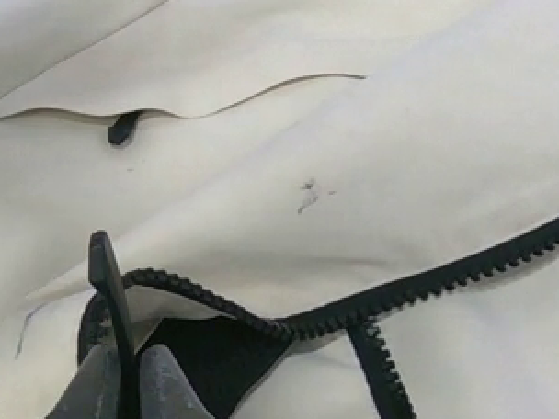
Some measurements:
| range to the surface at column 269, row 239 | 20.3 centimeters. |
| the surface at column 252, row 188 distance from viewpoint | 20.5 centimeters. |
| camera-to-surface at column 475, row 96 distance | 22.3 centimeters. |
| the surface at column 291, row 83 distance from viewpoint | 29.4 centimeters. |
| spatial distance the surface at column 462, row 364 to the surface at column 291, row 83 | 12.4 centimeters. |
